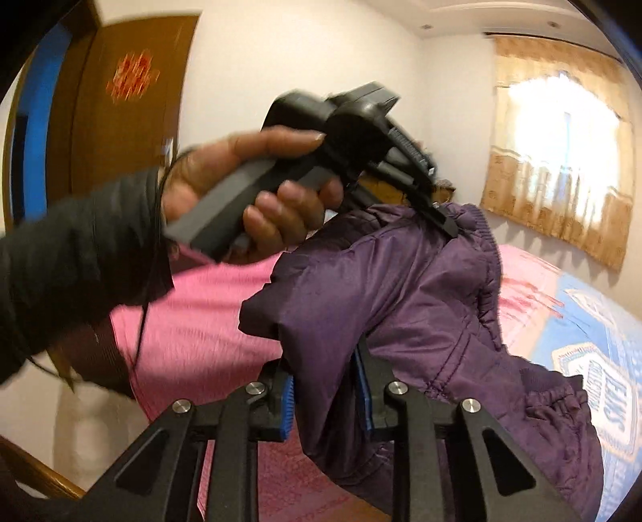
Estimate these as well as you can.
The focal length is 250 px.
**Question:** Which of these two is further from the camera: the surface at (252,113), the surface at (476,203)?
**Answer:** the surface at (476,203)

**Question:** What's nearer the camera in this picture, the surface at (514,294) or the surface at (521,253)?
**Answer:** the surface at (514,294)

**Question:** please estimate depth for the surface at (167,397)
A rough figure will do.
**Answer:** ~0.23 m

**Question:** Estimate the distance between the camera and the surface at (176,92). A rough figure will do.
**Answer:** ~1.03 m

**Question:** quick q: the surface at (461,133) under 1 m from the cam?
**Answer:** no

